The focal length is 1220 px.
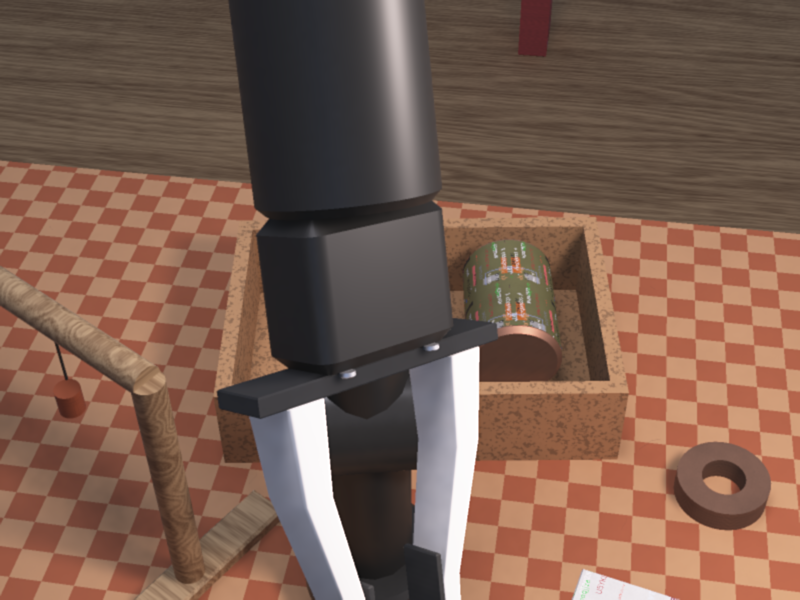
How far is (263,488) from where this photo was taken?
914 millimetres

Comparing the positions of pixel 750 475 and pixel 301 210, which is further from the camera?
pixel 750 475

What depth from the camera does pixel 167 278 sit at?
3.568 feet

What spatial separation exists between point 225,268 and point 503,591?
410 mm

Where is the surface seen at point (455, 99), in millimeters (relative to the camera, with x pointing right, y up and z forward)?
(119, 430, 2614)

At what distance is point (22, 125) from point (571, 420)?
1.955 m

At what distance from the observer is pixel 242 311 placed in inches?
37.50

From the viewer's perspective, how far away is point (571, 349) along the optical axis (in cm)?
101.2

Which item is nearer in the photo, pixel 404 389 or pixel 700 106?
pixel 404 389

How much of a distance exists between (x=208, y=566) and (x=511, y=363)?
10.94 inches

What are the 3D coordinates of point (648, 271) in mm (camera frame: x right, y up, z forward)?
(221, 25, 1086)

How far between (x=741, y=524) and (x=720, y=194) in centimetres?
157.6

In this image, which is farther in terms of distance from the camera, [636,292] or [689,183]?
[689,183]

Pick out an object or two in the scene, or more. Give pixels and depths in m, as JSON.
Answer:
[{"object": "can", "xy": [517, 308], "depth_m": 0.942}]

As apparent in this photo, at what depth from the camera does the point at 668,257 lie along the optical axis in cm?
110.0

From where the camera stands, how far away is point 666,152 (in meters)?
2.466

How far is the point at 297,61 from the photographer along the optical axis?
329mm

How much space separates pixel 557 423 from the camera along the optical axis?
2.959ft
